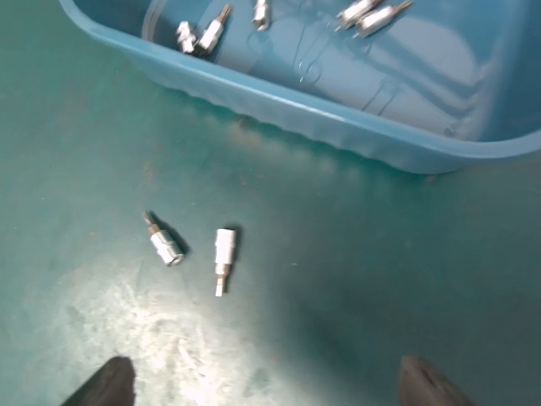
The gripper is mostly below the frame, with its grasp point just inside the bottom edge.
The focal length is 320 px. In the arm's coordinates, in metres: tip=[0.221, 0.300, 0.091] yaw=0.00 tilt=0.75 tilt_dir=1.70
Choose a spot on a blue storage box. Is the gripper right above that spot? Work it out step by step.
Blue storage box: at (488, 72)
Going straight down, the gripper lands at: (284, 343)
Gap right in the image: about 0.124 m
Gap up in the image: about 0.143 m
Image right, in the arm's axes = (cos(yaw), sin(yaw)) = (cos(0.00), sin(0.00)) = (1.000, 0.000)
Image up, in the arm's axes = (-sin(yaw), cos(yaw)) = (0.000, 1.000)
Move = gap right * image right + gap up * image up = 0.124 * (1.000, 0.000) + 0.143 * (0.000, 1.000) = (0.124, 0.143) m
Goal = tip + move = (0.221, 0.300) + (0.124, 0.143) = (0.345, 0.443) m
Length of the move = sqrt(0.124^2 + 0.143^2) = 0.189 m
Lined up (within 0.02 m)? 0.189 >= 0.02, so no
